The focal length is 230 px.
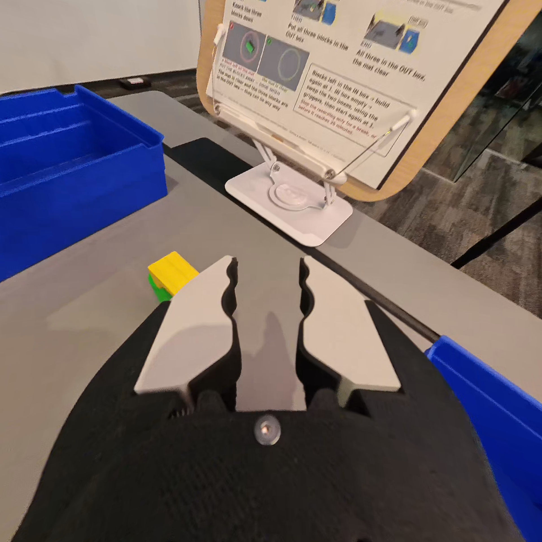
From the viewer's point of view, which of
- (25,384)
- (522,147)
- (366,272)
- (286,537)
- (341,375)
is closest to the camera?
(286,537)

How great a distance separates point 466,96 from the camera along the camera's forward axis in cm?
20.2

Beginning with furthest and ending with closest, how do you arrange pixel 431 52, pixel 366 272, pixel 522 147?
pixel 522 147
pixel 366 272
pixel 431 52

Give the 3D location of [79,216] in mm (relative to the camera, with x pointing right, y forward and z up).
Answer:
(-254, 301, 72)

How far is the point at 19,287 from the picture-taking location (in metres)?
0.277

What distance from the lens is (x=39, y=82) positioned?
1.920 m

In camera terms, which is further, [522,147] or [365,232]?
[522,147]

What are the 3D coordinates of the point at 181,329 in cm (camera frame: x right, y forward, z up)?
(-3.1, 8.0, -2.1)

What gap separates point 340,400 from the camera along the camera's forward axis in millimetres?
66

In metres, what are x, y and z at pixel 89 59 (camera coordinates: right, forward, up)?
(-1.655, 2.069, 1.920)

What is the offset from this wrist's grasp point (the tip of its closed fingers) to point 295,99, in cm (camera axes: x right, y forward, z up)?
(3.0, 12.8, 20.0)

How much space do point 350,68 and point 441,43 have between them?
0.253ft

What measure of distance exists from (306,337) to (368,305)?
3.2 centimetres

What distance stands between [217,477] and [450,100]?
0.308 metres

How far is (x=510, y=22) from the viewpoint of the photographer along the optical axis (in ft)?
0.576

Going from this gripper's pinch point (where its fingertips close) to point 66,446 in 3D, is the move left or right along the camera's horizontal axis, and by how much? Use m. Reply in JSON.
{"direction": "left", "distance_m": 0.044}

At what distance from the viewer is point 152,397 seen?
2.38 inches

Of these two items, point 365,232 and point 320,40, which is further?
point 365,232

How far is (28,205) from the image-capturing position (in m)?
0.248

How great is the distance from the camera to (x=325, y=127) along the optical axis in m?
0.266

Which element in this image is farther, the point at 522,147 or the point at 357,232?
the point at 522,147

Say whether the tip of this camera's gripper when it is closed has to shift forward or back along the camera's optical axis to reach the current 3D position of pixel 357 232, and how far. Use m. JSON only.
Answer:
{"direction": "forward", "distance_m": 0.283}

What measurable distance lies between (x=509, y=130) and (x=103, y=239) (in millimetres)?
5297

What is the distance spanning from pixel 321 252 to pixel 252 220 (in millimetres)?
132

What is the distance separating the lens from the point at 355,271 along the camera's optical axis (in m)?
0.373

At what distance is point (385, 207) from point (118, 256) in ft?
6.121

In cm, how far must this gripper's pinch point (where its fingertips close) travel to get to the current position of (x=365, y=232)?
34.5
